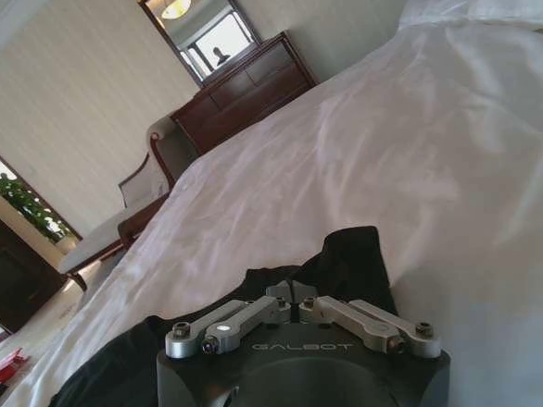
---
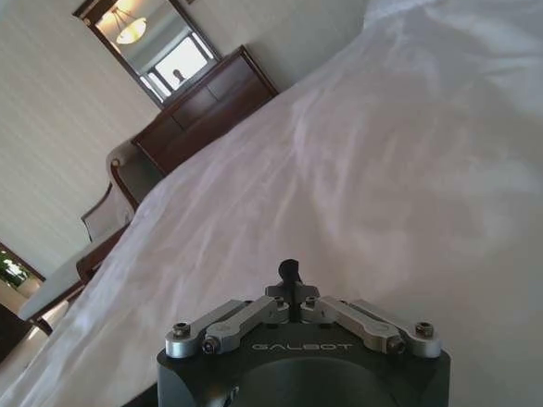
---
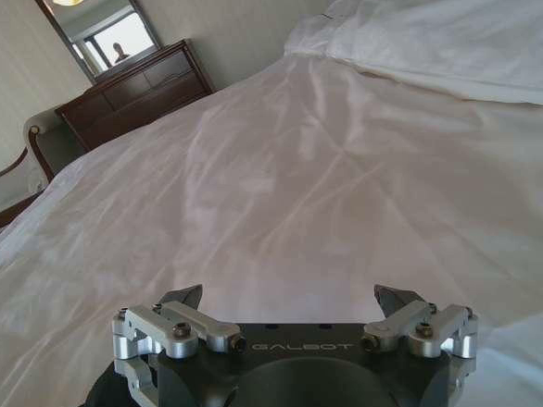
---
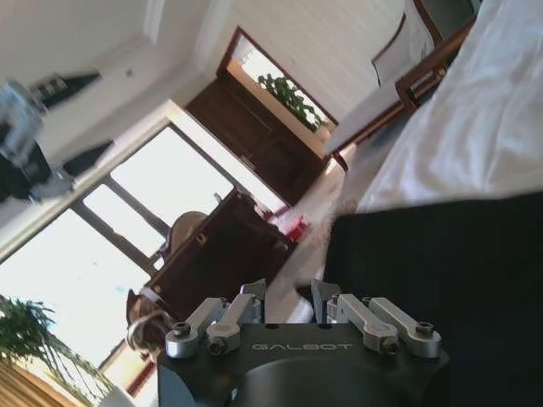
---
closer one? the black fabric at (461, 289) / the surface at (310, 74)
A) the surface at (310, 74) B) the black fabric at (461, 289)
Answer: B) the black fabric at (461, 289)
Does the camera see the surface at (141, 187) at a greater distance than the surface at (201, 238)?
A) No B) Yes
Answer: B) Yes
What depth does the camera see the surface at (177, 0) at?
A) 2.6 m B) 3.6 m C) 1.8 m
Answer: B) 3.6 m
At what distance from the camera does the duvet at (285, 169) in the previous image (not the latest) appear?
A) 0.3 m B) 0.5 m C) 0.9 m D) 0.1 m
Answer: B) 0.5 m
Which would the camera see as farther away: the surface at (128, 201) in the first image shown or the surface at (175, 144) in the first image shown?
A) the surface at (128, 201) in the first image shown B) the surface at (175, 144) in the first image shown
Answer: A) the surface at (128, 201) in the first image shown
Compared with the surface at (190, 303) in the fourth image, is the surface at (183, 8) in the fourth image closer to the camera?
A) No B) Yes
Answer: A) No
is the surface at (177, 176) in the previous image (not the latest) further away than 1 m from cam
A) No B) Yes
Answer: A) No
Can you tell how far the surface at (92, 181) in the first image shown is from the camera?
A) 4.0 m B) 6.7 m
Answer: A) 4.0 m
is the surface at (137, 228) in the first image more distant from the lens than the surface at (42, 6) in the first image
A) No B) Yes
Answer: A) No
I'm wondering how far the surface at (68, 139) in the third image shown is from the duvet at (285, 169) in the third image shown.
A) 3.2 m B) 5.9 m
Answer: A) 3.2 m
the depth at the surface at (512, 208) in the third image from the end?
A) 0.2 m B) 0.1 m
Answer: A) 0.2 m
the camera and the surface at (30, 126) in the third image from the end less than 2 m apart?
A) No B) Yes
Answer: A) No
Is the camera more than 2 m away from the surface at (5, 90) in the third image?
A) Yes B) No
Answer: A) Yes
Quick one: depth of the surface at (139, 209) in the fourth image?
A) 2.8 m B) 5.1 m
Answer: B) 5.1 m
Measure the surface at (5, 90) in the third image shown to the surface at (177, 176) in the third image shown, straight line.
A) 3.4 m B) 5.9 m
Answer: A) 3.4 m
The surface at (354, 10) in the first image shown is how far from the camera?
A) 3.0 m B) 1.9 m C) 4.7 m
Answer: A) 3.0 m
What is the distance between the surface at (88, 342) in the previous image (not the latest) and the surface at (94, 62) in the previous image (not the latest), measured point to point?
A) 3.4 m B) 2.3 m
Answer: A) 3.4 m
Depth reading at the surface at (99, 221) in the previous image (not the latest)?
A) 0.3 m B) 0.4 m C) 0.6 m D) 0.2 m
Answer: C) 0.6 m
